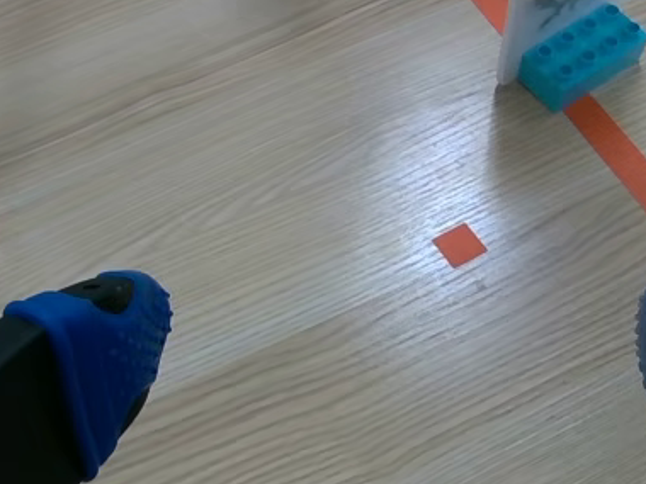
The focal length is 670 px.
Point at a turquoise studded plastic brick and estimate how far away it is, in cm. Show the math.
Position in the image: (604, 43)
Edges: (530, 89), (636, 24)
Span in pixels = sqrt((636 - 530)**2 + (89 - 24)**2) = 124 px
True span ~ 6.6 cm
Distance = focal length * true span / span in pixels = 670 * 6.6 / 124 = 35.7 cm
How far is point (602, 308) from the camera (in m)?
0.315
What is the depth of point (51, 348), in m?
0.088
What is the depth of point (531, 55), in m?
0.356
